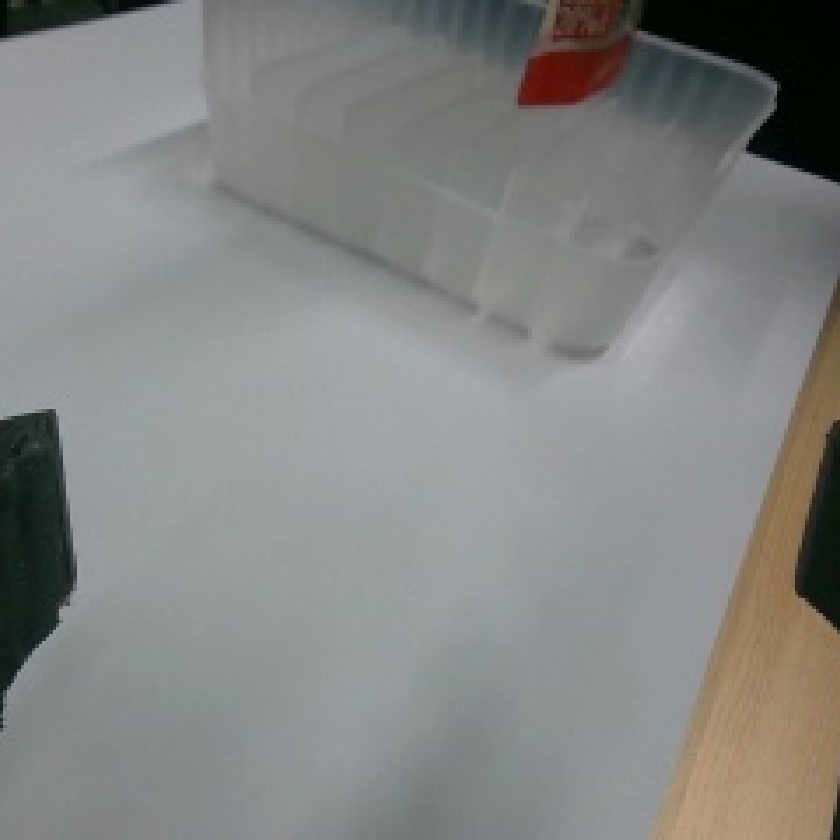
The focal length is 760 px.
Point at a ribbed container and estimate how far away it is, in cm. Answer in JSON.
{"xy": [372, 159], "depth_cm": 30.7}
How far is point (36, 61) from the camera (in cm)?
46.4
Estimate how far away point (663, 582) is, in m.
0.238
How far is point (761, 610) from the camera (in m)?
0.251
